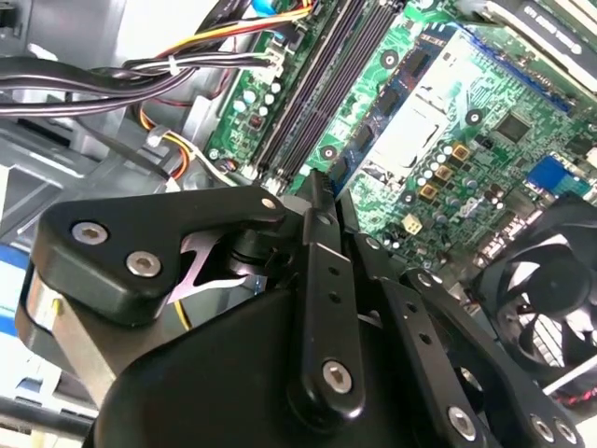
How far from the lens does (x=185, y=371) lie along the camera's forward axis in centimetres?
6.0

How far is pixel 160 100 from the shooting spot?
26.7 centimetres

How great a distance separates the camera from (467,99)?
25.4cm

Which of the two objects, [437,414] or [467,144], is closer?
[437,414]

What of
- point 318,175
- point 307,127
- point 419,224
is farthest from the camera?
point 419,224

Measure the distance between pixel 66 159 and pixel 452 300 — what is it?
27.5 cm

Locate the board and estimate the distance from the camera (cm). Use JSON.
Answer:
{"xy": [465, 148], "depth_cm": 26.6}

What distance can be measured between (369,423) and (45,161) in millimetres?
197

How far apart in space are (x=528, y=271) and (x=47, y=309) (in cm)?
26.3

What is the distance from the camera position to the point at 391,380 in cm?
7.8

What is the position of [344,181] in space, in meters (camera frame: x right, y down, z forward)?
(0.019, -0.016, 0.151)

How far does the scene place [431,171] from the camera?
11.06 inches

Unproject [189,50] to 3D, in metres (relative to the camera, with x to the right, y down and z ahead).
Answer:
(-0.057, -0.090, 0.193)

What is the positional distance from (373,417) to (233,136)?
23.2cm

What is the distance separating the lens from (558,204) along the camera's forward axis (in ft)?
0.77

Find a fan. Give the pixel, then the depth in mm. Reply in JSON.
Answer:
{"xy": [549, 299], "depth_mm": 214}

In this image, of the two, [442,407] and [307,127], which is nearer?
[442,407]

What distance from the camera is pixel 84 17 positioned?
249mm

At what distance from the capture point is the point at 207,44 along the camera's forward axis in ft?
0.63
